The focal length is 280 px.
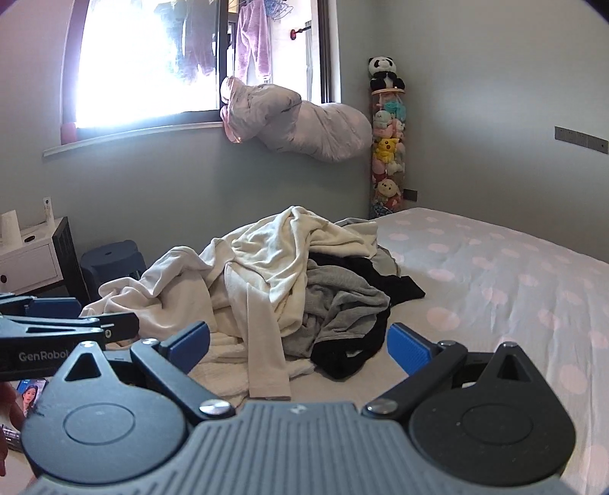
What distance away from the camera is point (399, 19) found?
1667 mm

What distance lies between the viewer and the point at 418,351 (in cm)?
9.6

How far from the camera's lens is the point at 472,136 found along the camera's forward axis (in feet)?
5.399

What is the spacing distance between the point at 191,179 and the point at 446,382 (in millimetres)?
1476

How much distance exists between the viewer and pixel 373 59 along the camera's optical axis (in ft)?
6.054

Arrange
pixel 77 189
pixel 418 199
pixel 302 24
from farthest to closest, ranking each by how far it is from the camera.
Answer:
pixel 302 24 → pixel 418 199 → pixel 77 189

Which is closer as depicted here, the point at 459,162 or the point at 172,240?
the point at 172,240

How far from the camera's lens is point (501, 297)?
552mm

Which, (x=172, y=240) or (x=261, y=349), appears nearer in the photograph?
(x=261, y=349)

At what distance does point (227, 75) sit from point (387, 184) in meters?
1.429

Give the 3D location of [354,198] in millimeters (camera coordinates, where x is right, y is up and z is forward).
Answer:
(423, 453, 2200)

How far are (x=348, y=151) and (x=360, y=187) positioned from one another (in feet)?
1.472

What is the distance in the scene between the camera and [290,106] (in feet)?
4.203

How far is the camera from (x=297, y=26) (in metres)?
2.520

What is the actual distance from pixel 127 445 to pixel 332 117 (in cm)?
193.6

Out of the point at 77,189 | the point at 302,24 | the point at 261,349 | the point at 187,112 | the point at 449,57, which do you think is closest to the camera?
the point at 261,349

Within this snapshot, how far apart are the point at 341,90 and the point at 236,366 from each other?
204.1 cm

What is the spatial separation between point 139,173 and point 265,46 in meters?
1.810

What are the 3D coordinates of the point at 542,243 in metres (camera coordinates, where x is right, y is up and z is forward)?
(1.000, 0.050, 0.861)

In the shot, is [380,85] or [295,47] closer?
[380,85]

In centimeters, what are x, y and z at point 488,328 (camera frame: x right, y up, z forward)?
(36.9, -14.3, 46.0)

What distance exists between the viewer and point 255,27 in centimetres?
196.8

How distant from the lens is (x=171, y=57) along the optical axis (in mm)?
1172
